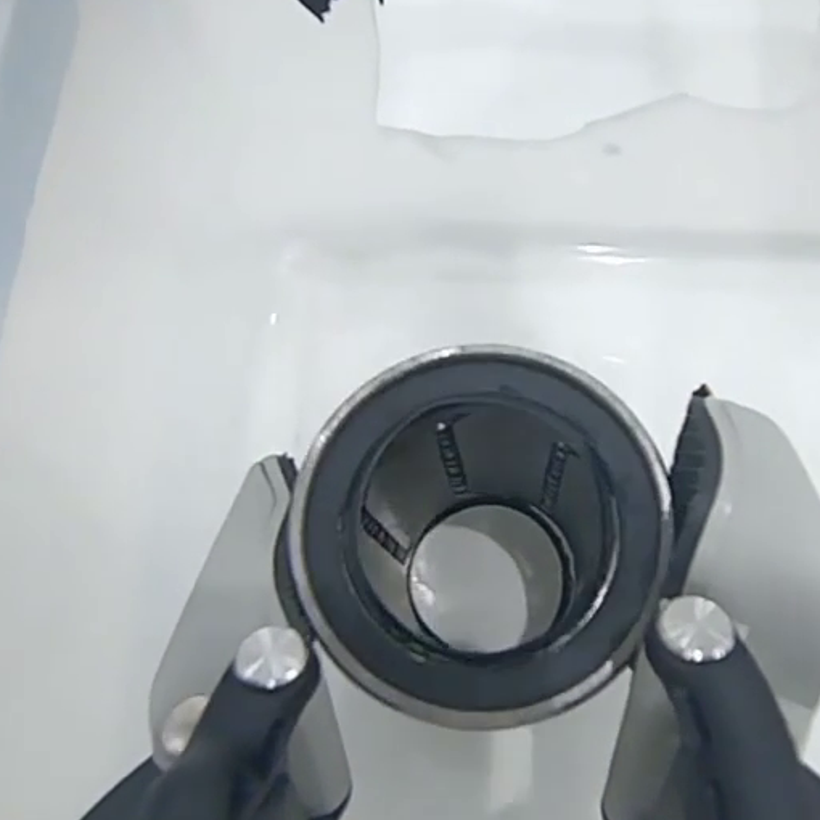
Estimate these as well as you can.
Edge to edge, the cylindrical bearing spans 5.1 cm.
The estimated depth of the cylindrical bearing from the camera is 10.3 cm.
